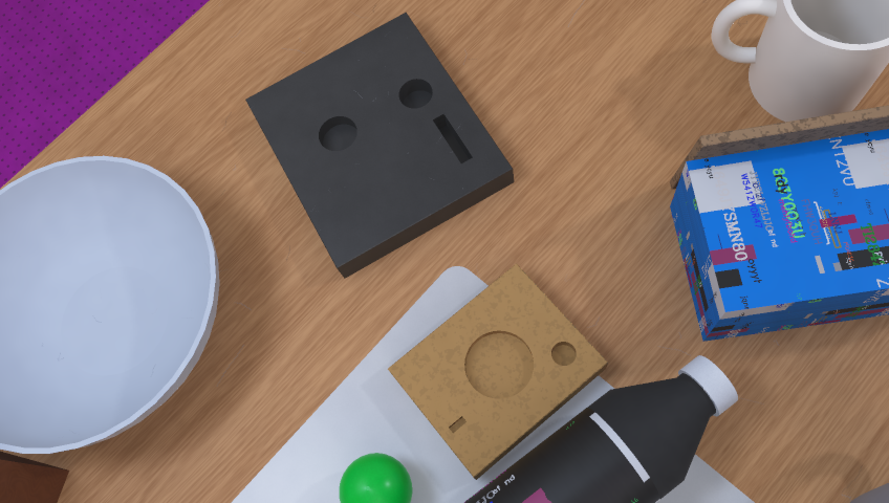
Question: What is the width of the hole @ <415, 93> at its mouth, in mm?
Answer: 22

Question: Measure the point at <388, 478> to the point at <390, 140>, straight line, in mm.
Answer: 210

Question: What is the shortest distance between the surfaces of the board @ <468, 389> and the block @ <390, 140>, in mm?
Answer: 54

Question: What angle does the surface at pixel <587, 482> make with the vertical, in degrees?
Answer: 87

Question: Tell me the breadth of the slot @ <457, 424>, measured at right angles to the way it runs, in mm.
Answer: 4

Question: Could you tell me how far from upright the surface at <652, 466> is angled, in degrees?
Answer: 60

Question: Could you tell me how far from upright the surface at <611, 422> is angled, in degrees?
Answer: 62

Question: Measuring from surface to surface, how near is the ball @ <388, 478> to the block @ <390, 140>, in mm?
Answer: 113

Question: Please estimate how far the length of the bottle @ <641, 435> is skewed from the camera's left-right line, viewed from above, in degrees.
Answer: 36

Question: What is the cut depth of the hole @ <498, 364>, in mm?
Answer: 6

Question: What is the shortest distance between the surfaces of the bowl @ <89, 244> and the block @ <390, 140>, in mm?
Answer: 60

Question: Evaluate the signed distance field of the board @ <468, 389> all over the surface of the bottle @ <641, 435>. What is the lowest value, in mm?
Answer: 10

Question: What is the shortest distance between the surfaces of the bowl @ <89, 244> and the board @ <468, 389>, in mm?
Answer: 102

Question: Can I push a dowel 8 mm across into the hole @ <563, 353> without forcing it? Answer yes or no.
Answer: yes

